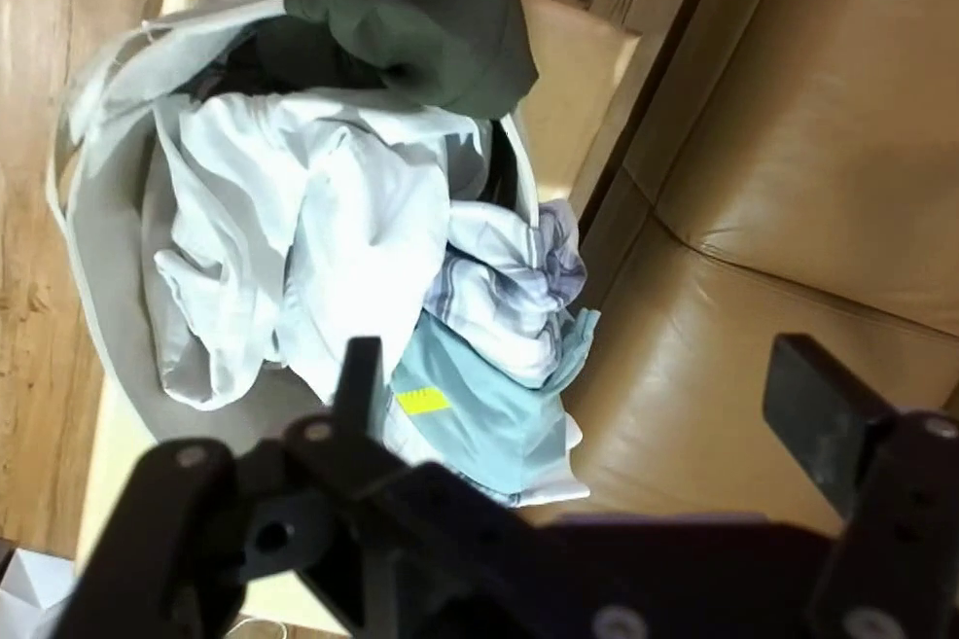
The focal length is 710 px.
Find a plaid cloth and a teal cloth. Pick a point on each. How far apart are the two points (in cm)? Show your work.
Plaid cloth: at (509, 280), depth ≈ 50.3 cm
Teal cloth: at (496, 436), depth ≈ 54.1 cm
Difference across the image ≈ 11.8 cm
Depth difference = 54.1 - 50.3 = 3.8 cm
Straight-line distance = √(difference across the image² + depth difference²) = √(11.8² + 3.8²) = 12.4 cm
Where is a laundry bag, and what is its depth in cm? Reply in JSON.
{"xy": [137, 73], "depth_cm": 42.1}
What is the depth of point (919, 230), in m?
0.88
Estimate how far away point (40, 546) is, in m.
1.75
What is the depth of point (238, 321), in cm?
53.7
